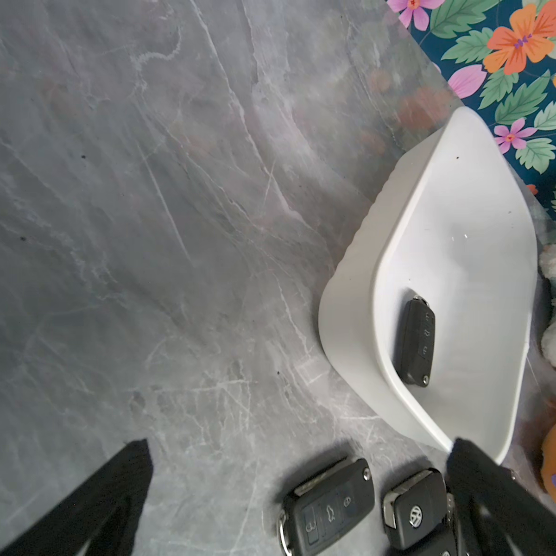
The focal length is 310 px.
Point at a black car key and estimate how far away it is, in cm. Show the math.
Position in the image: (325, 506)
Edge pixels: (307, 481), (343, 534)
Apparent size = √((343 − 307)² + (534 − 481)²) = 64 px
Actual size ≈ 3.7 cm
Depth = focal length × actual size ÷ apparent size = 310 × 3.7 ÷ 64 = 17.9 cm
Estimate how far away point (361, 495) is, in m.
0.195
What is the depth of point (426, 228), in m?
0.302
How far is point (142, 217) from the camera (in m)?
0.160
